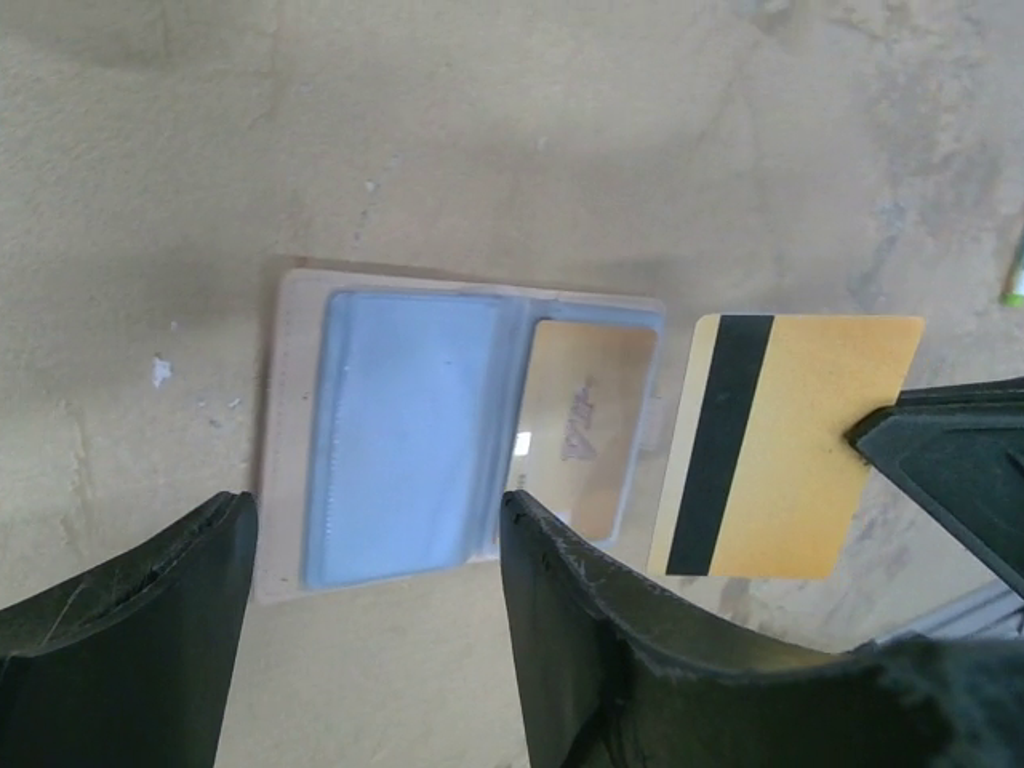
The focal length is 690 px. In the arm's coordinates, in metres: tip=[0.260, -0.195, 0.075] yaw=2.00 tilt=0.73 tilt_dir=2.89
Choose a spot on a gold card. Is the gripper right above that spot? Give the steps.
Gold card: pixel (583, 404)
Going straight down, the gripper lands at: (274, 419)
Offset right in the picture: about 0.114 m
Offset up in the picture: about -0.009 m (measured in the arm's xy plane; from this camera angle, the point appears above the landing spot)
Picture right, in the arm's axes = (cos(yaw), sin(yaw)) = (cos(2.00), sin(2.00)) = (-0.416, 0.909)
Picture up, in the arm's axes = (-sin(yaw), cos(yaw)) = (-0.909, -0.416)
Move = offset right * picture right + offset up * picture up = 0.114 * (-0.416, 0.909) + (-0.009) * (-0.909, -0.416) = (-0.039, 0.107) m
Target = tip + move = (0.260, -0.195) + (-0.039, 0.107) = (0.221, -0.088) m
Length of the move = sqrt((-0.039)^2 + 0.107^2) = 0.114 m
Lined up (within 0.02 m)? 0.114 >= 0.02, so no
